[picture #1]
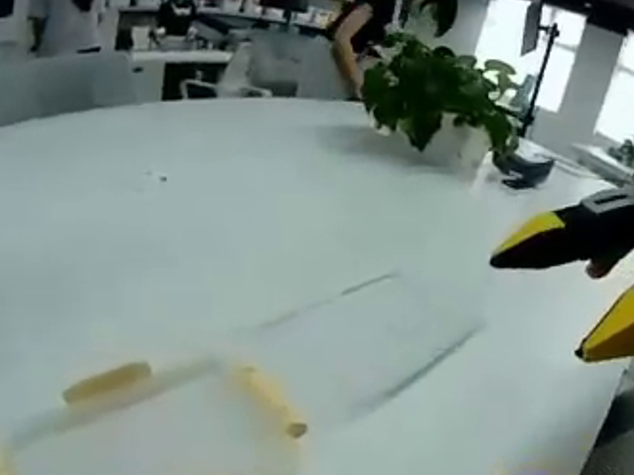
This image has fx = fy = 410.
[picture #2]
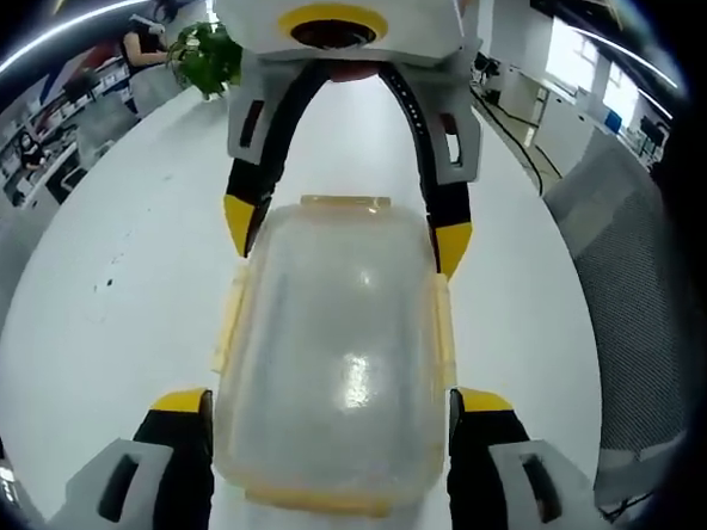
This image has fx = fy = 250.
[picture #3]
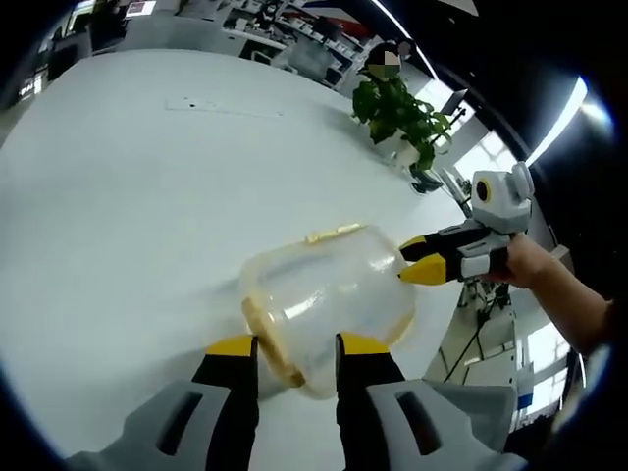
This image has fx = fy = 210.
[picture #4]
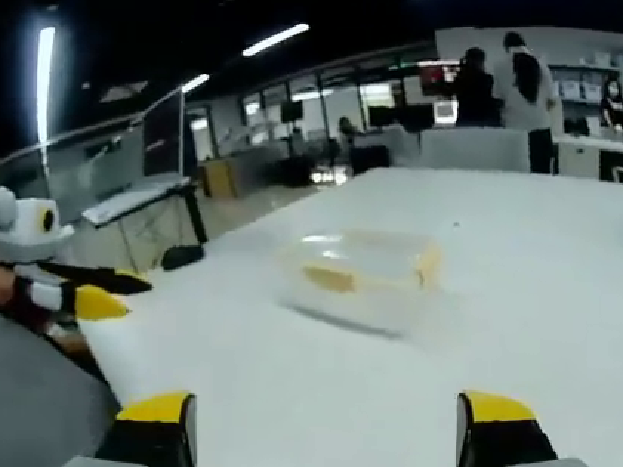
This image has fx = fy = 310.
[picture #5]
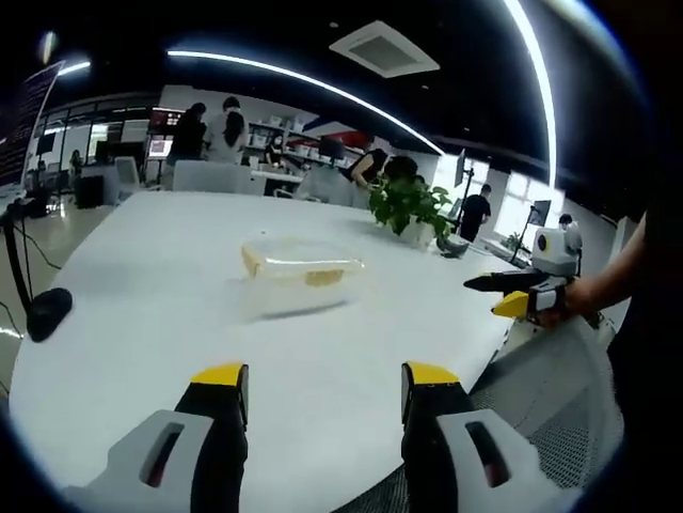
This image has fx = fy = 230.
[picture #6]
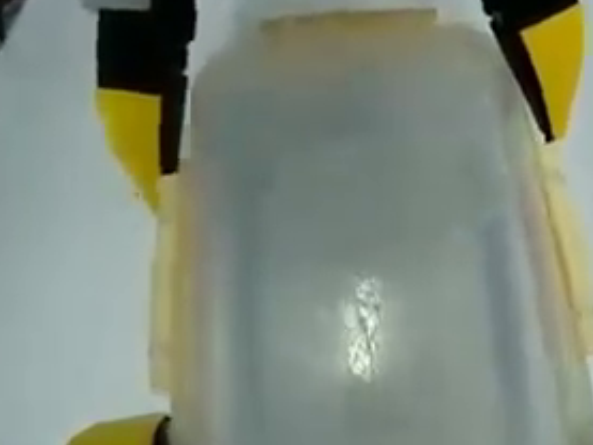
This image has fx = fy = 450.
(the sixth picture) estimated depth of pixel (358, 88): 17.6 cm.
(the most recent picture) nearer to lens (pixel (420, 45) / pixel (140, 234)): Pixel (420, 45).
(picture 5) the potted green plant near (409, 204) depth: 81.2 cm.
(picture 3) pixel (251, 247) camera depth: 21.4 cm.
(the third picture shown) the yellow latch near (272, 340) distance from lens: 10.8 cm.
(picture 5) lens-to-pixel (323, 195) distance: 274.9 cm.
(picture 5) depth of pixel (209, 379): 8.2 cm.
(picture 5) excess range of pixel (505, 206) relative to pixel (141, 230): 388.4 cm.
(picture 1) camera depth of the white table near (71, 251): 37.0 cm.
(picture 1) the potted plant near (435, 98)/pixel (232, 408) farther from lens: The potted plant near (435, 98).
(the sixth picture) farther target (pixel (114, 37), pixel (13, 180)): Pixel (13, 180).
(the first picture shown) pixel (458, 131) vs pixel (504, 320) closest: Pixel (504, 320).
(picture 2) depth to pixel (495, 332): 19.0 cm.
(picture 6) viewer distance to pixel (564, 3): 9.3 cm.
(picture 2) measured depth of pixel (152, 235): 25.5 cm.
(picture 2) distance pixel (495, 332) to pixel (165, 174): 53.0 cm.
